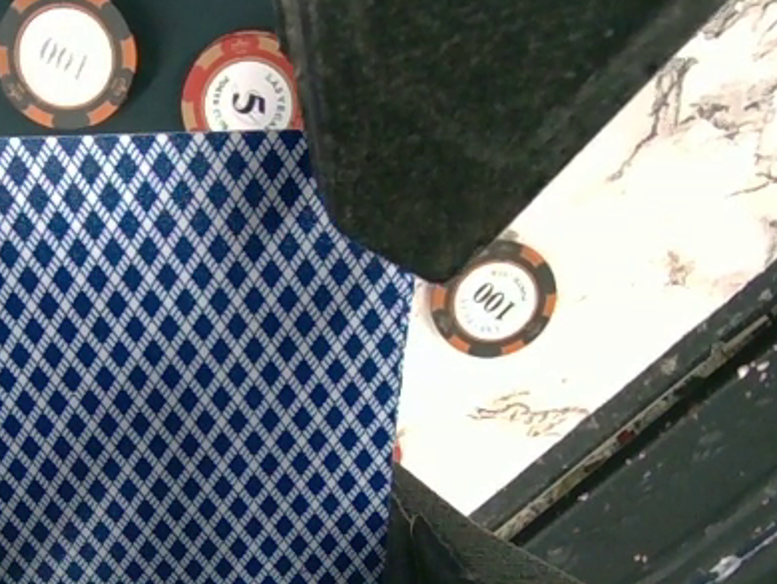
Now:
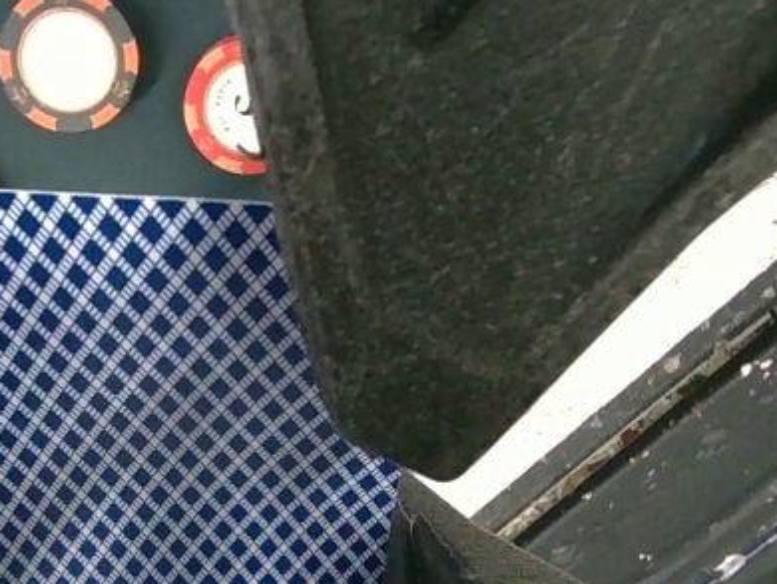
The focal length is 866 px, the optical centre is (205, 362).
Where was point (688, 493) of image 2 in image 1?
[684, 494]
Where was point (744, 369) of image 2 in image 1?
[740, 371]
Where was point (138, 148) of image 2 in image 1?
hidden
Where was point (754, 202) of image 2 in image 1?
[752, 203]
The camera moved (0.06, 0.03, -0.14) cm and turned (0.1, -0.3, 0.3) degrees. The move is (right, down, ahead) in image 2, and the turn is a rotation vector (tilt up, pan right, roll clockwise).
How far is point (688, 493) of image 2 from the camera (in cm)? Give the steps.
Same point in image 1: (684, 494)
Lens distortion: small
Corrected for the turn = (684, 494) rotated by (-0.1, 0.3, -0.3) degrees = (691, 493)
Shift in x = 691 − 688 = 3 px, too small to triangulate
Estimated depth ≈ 31.6 cm
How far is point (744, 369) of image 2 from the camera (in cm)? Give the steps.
Same point in image 1: (740, 371)
Lens distortion: small
Corrected for the turn = (740, 371) rotated by (-0.1, 0.3, -0.3) degrees = (746, 370)
Shift in x = 746 − 744 = 2 px, too small to triangulate
Estimated depth ≈ 29.8 cm
